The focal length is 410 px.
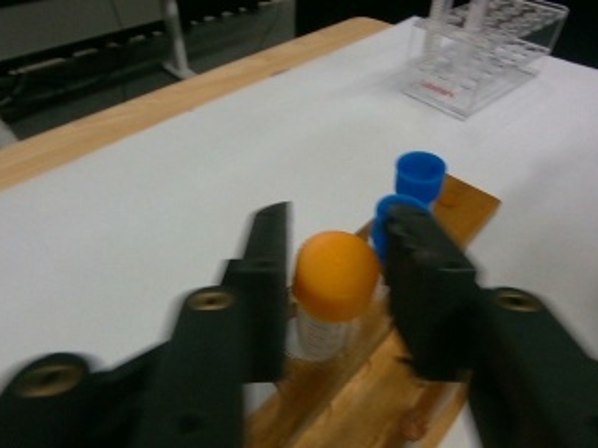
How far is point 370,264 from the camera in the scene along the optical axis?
0.09m

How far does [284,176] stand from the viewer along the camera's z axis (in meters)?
0.33

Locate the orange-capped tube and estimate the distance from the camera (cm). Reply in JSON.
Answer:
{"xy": [335, 292], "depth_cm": 8.6}

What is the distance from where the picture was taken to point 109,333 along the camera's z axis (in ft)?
0.73

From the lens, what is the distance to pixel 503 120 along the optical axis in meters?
0.39

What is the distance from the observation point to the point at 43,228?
279mm

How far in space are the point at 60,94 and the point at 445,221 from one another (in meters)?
1.92

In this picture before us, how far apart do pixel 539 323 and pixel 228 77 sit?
49.0 centimetres

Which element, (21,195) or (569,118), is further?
(569,118)

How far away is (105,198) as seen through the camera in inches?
11.90

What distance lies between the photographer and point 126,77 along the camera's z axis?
1803mm

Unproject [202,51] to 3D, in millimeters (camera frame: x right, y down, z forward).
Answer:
(-483, -867, 2033)

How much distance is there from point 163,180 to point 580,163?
1.136ft

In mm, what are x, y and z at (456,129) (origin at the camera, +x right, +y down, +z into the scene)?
(148, -88, 378)

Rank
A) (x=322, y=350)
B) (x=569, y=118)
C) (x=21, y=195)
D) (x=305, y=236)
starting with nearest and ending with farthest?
(x=322, y=350)
(x=305, y=236)
(x=21, y=195)
(x=569, y=118)

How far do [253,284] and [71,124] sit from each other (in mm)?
423

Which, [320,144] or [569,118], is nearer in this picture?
[320,144]

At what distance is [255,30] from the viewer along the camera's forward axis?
225.1 cm
